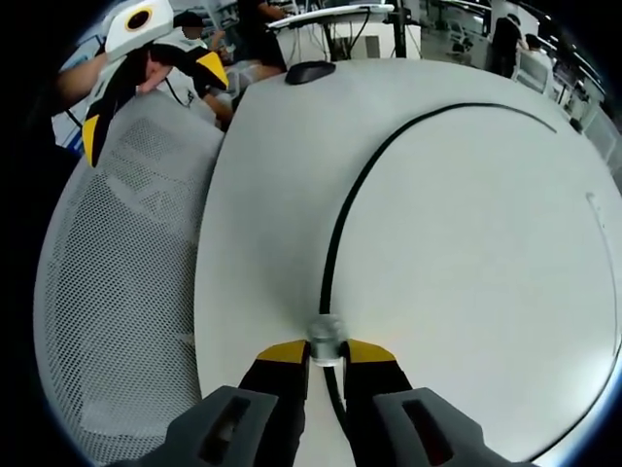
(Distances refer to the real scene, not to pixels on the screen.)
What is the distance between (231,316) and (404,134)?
0.238 m

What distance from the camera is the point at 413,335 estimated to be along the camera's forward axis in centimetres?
11.2

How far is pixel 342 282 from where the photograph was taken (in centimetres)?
13.6

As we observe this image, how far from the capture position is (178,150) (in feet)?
0.683

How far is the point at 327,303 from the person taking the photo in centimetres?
12.6

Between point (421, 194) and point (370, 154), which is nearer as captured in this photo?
point (421, 194)

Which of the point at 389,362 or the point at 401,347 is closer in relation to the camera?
the point at 389,362

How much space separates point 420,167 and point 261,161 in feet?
0.533

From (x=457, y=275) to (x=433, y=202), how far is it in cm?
6.2

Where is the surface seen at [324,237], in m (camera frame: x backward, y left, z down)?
(-0.153, -0.003, -0.003)

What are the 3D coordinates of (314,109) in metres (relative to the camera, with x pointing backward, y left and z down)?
(-0.238, 0.007, -0.179)

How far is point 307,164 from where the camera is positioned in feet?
0.622

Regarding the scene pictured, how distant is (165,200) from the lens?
7.45 inches

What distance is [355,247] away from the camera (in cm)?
14.5

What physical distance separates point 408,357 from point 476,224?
4.54 inches

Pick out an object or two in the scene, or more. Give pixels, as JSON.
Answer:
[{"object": "cable gland", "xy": [327, 338]}, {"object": "mesh chair", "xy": [126, 243]}]

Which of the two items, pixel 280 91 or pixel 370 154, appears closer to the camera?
pixel 370 154

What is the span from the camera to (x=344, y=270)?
139 mm
